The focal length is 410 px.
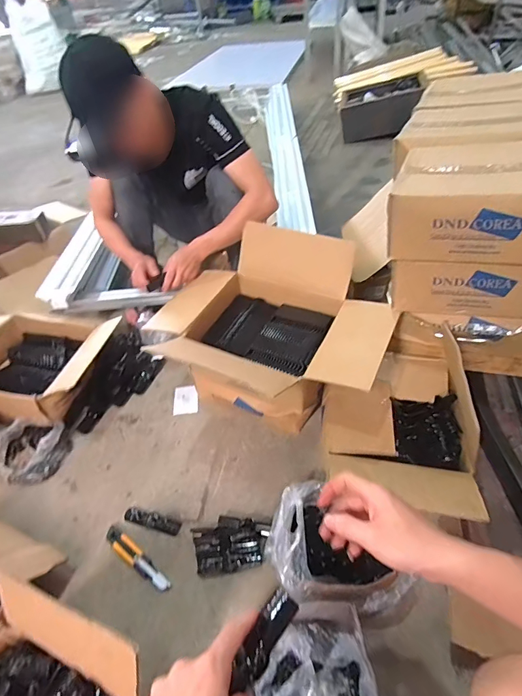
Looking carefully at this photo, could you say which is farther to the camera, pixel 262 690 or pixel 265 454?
pixel 265 454

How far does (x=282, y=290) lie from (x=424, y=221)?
412 millimetres

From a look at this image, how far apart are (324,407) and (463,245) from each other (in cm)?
45.1

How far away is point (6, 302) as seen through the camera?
5.139ft

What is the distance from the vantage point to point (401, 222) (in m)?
0.76

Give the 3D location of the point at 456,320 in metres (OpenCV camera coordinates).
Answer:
(0.423, -0.060, 0.881)

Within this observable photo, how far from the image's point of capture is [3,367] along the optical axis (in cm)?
123.7

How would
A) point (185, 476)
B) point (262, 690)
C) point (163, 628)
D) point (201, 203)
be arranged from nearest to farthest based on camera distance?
point (262, 690), point (163, 628), point (185, 476), point (201, 203)

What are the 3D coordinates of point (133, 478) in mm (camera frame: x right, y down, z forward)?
(-307, 315, 984)

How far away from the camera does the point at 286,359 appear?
999 mm

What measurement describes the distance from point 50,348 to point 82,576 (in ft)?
2.17

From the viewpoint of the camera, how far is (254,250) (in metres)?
1.05

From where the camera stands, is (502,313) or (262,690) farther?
(502,313)

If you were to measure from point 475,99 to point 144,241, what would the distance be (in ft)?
3.38

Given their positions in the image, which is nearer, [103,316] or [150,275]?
[150,275]

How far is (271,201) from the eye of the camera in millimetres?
1073

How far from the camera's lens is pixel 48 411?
1.08 metres

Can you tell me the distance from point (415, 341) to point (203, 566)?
69.3 cm

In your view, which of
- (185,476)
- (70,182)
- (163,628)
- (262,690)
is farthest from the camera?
(70,182)

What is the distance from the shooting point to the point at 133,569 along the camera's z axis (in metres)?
0.82

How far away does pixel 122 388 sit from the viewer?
1.16 meters

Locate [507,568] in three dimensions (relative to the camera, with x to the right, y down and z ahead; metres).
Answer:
(0.225, 0.201, 0.373)

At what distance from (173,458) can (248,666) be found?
2.152 ft
